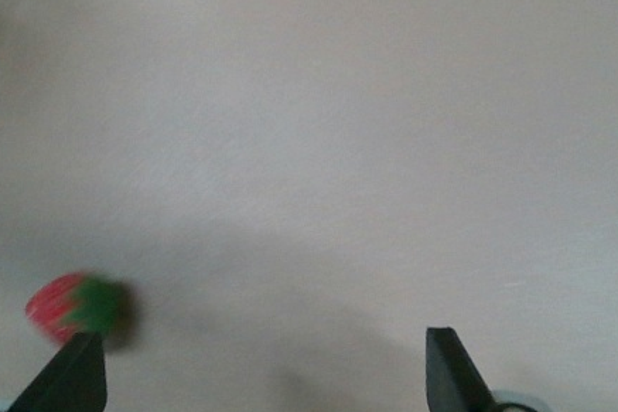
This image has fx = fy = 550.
(1) In the camera image, which side of the small red strawberry located at <79, 302>, left or right, is the one farther from the gripper? Return JSON.
Solution: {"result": "left"}
(2) If the camera image were accidentally flipped horizontally twice, which side of the gripper would the small red strawberry located at <79, 302> be on, left or right? Return JSON.
Solution: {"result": "left"}
